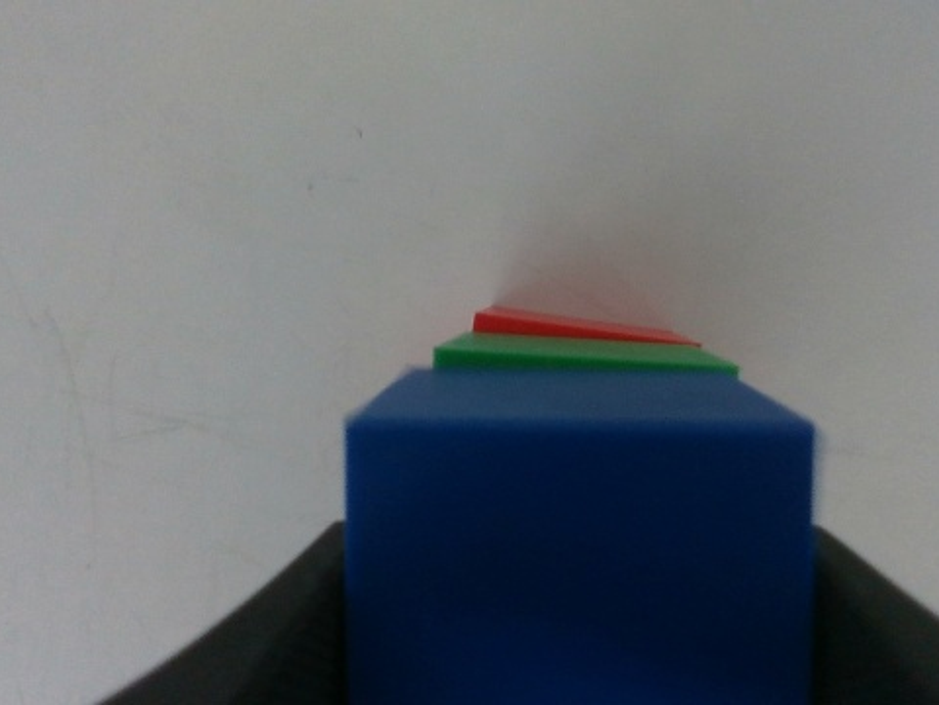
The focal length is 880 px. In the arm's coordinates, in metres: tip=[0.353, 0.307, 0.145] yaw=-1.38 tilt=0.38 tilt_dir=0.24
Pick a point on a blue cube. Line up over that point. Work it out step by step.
Blue cube: pixel (581, 529)
Spot straight below the gripper: (565, 595)
Gap right in the picture ≈ 0.001 m
Gap up in the picture ≈ 0.012 m
Picture right, in the arm's axes = (cos(yaw), sin(yaw)) = (cos(-1.38), sin(-1.38)) = (0.190, -0.982)
Picture up, in the arm's axes = (-sin(yaw), cos(yaw)) = (0.982, 0.190)
Move = gap right · picture right + gap up · picture up = 0.001 · (0.190, -0.982) + 0.012 · (0.982, 0.190) = (0.012, 0.001) m
New position = tip + move = (0.353, 0.307) + (0.012, 0.001) = (0.365, 0.308) m
Distance to move = √(0.012² + 0.001²) = 0.012 m
Lined up before the move (within 0.02 m)? 0.012 < 0.02, so yes
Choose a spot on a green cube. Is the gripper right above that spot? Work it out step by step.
Green cube: pixel (583, 357)
Spot straight below the gripper: (565, 595)
Gap right in the picture ≈ 0.005 m
Gap up in the picture ≈ 0.034 m
Picture right, in the arm's axes = (cos(yaw), sin(yaw)) = (cos(-1.38), sin(-1.38)) = (0.190, -0.982)
Picture up, in the arm's axes = (-sin(yaw), cos(yaw)) = (0.982, 0.190)
Move = gap right · picture right + gap up · picture up = 0.005 · (0.190, -0.982) + 0.034 · (0.982, 0.190) = (0.034, 0.002) m
New position = tip + move = (0.353, 0.307) + (0.034, 0.002) = (0.387, 0.309) m
Distance to move = √(0.034² + 0.002²) = 0.034 m
Lined up (within 0.02 m)? 0.034 ≥ 0.02, so no
